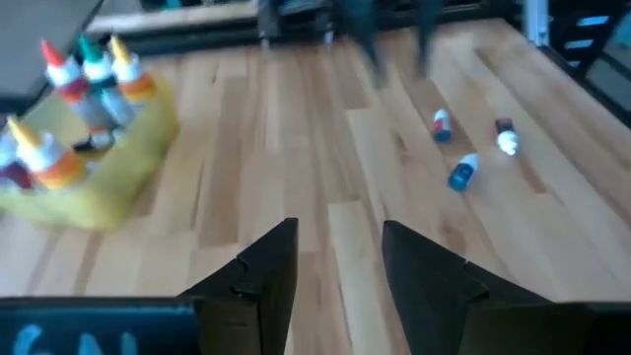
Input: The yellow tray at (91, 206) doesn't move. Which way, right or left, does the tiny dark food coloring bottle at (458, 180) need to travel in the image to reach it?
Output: left
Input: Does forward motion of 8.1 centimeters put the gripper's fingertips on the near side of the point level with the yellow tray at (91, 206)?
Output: yes
